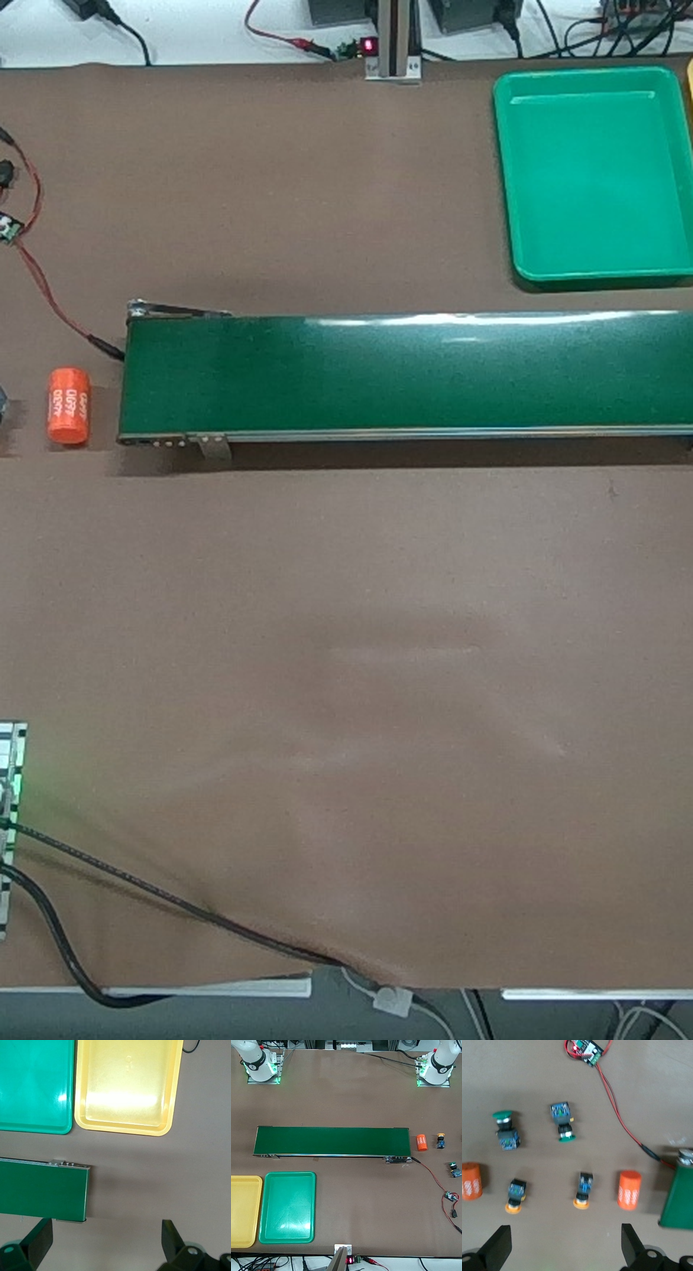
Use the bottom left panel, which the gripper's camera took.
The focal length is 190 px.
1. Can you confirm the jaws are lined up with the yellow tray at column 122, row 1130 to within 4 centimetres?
No
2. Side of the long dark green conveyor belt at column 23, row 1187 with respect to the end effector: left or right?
I'm going with left.
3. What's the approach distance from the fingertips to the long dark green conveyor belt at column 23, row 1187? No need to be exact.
Approximately 33 centimetres.
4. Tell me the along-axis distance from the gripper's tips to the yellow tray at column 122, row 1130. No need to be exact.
That'd be 36 centimetres.
